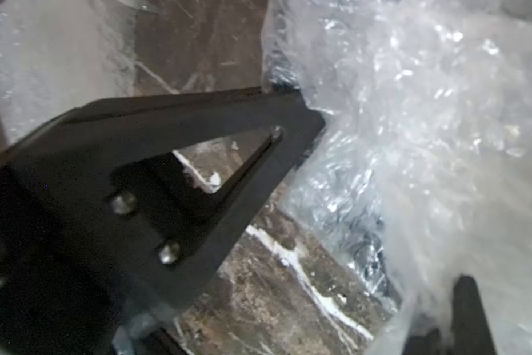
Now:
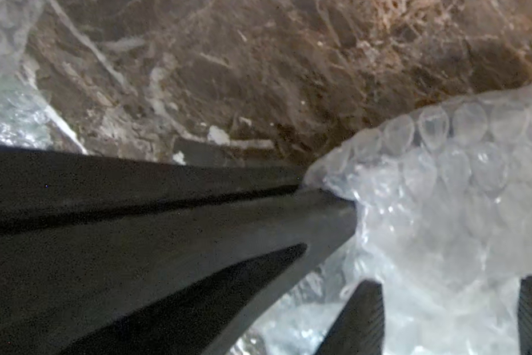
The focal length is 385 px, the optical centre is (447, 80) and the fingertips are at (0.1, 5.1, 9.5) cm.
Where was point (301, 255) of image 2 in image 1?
[279, 141]
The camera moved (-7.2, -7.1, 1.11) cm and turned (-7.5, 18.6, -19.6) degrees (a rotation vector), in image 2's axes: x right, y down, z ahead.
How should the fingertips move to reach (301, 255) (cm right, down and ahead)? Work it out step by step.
Same point in image 1: (279, 141)
Lens distortion: small
Corrected for the turn = (279, 141) rotated by (7.5, -18.6, 19.6) degrees = (96, 0)
Disparity in y = 0 - 255 = -255 px
Pixels from centre = 0 - 80 = -80 px
Depth = (focal length · move down - pixels from centre · move ahead) / disparity = (385 · (-7.1) - (-80) · 1.11) / (-255) = (-2733.5 - (-88.8)) / (-255) = -2644.7 / (-255) = 10.4 cm
Right of the camera ≈ -4.0 cm
Down from the camera ≈ 4.4 cm
Offset = (right, down, depth) - fingertips = (-4.0, 4.4, 10.4) - (0.1, 5.1, 9.5) = (-4.1, -0.7, 0.9) cm
Between the fingers? maybe
